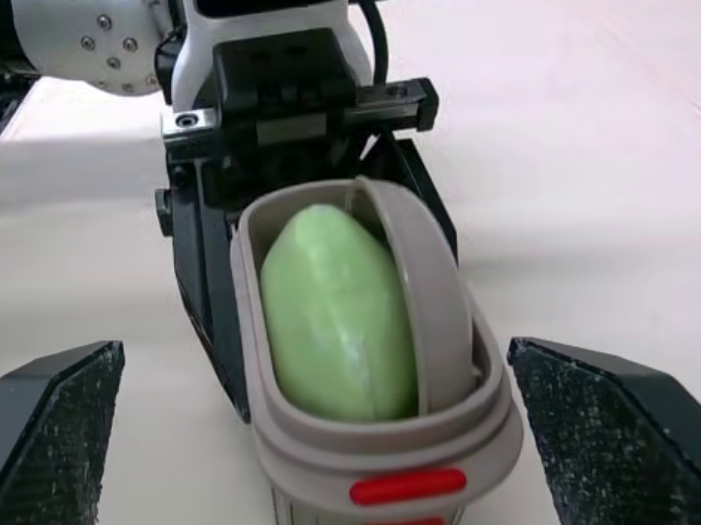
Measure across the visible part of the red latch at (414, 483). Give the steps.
Physical size ≈ 1.8 cm
Opposite edges: (350, 494), (465, 476)
Size in pixels = sqrt((465 - 350)^2 + (494 - 476)^2) = 116 px
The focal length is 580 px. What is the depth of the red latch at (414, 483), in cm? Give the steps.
Distance from the camera = focal length * physical size / size in pixels = 580 * 1.8 / 116 = 9.0 cm
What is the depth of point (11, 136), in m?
0.379
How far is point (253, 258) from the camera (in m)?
0.124
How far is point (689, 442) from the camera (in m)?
0.064
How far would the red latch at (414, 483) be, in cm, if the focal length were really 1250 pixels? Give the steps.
Distance from the camera = focal length * physical size / size in pixels = 1250 * 1.8 / 116 = 19.4 cm
